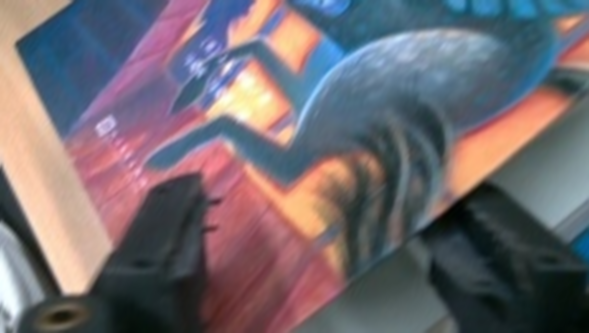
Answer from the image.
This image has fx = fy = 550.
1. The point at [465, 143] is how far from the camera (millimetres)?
92 millimeters.
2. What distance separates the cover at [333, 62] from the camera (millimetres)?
129 millimeters.
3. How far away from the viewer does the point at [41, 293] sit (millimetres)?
242 millimeters.
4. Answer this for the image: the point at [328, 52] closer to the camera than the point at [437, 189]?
No.
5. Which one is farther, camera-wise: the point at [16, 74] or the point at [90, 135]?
The point at [16, 74].
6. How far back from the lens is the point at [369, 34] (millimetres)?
130 millimeters.
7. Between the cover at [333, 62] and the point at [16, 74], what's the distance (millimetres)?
193 millimeters.
